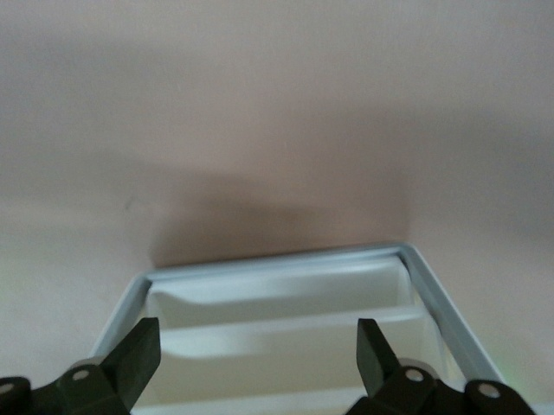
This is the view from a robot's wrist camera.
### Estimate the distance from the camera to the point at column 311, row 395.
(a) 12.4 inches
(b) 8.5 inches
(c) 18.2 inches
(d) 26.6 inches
b

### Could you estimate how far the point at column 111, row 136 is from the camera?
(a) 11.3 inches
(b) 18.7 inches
a

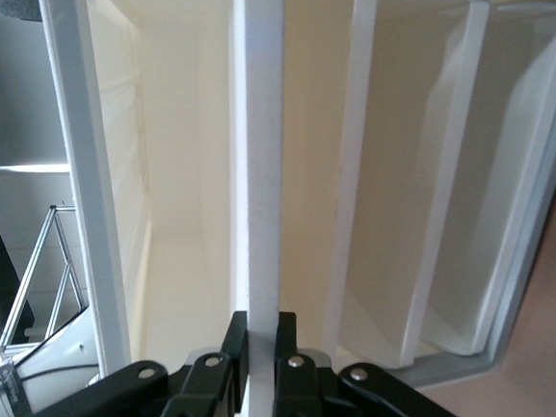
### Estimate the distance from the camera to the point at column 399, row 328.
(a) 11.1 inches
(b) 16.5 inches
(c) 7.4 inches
a

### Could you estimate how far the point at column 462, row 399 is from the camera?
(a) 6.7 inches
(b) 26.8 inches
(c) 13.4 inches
c

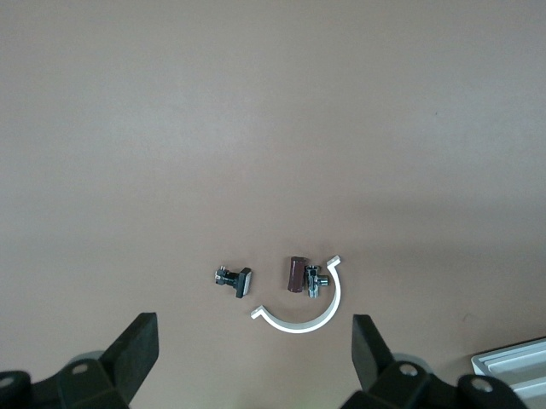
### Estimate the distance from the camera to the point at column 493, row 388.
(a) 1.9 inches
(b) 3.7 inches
b

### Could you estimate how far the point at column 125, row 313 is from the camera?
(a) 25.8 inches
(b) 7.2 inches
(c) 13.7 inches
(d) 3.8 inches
a

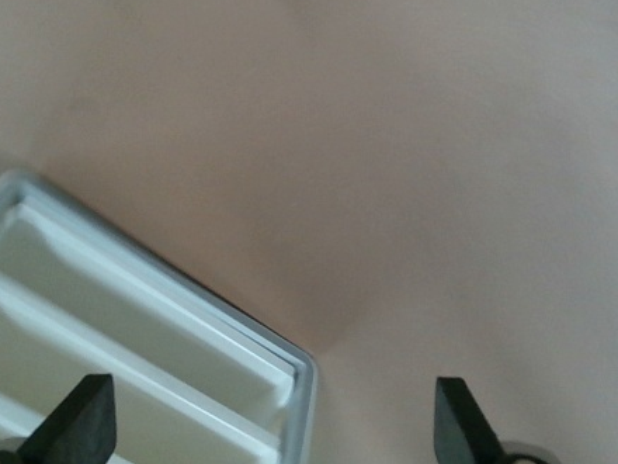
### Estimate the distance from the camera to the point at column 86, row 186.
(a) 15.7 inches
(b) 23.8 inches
a

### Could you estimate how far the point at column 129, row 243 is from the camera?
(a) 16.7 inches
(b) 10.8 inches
a

